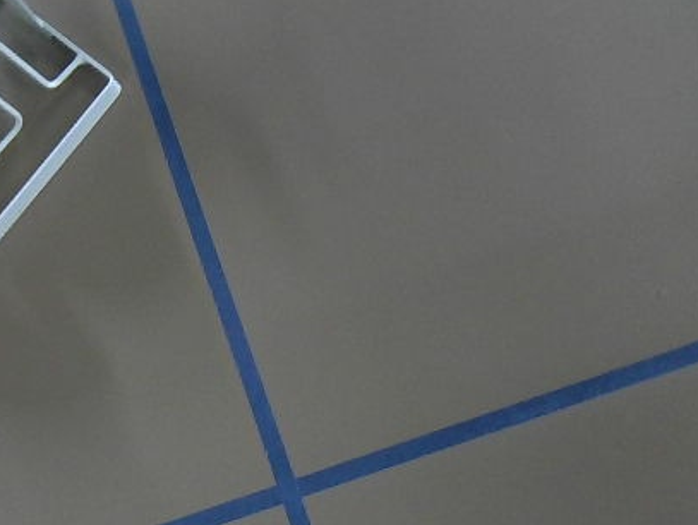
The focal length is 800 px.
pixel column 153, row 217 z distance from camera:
15.6 in
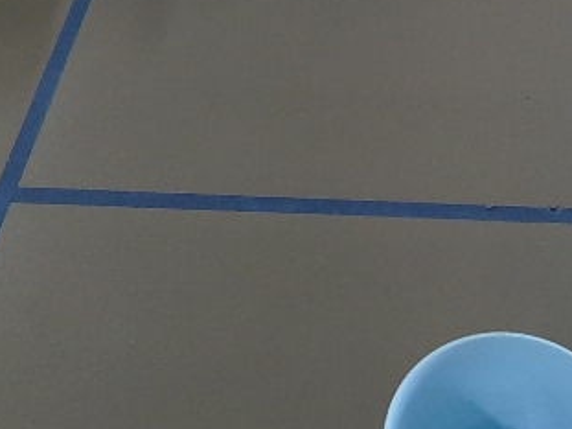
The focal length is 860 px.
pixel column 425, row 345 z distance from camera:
14.4 in
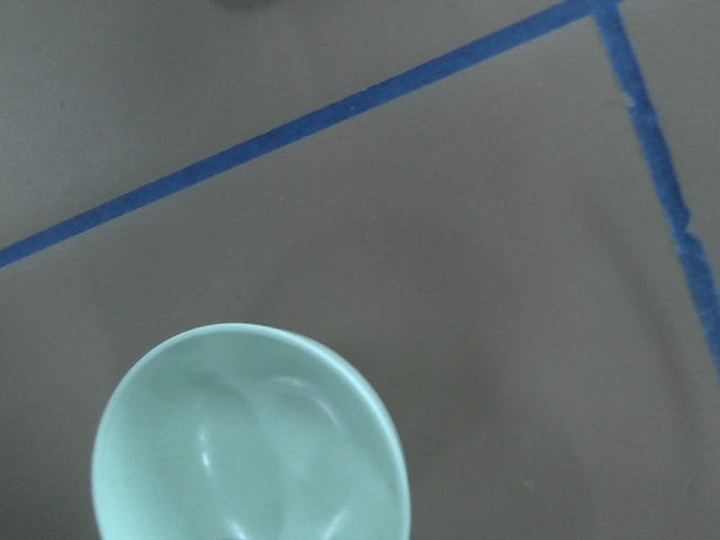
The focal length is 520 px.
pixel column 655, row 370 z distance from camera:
8.6 in
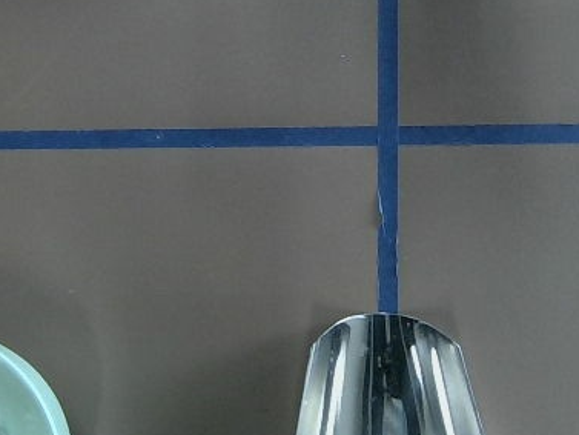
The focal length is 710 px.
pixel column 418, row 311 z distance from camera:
13.9 in
